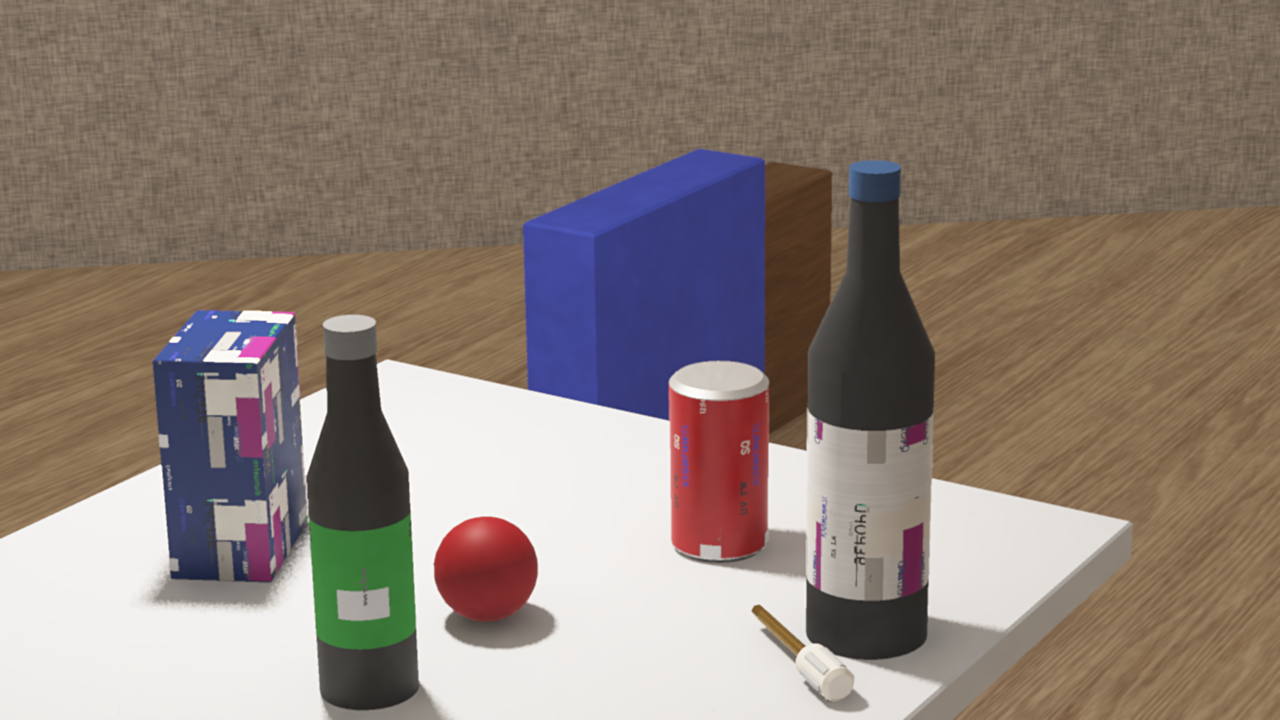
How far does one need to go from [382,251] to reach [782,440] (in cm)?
131.6

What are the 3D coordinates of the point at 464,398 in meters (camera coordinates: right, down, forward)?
(-0.138, 0.030, 1.970)

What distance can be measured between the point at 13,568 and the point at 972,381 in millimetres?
2841

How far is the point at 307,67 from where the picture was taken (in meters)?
4.956

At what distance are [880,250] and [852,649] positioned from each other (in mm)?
250

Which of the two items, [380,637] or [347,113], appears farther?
[347,113]

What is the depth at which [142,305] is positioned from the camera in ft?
15.722

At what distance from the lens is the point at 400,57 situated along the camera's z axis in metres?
4.973

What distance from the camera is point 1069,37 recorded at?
5.142m

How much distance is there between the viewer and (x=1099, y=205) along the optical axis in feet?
17.303

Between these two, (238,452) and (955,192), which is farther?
(955,192)

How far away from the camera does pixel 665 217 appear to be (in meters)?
3.111

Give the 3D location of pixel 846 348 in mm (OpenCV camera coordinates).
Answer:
(122, -7, 1473)

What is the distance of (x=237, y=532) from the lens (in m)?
1.638

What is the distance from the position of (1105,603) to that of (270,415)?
2076mm

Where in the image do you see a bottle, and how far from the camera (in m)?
[360, 534], 1.439 m

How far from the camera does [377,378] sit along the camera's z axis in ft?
4.710

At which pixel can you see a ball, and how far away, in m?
[485, 568], 1.551 m

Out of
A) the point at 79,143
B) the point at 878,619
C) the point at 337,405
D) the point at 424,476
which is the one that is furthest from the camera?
the point at 79,143
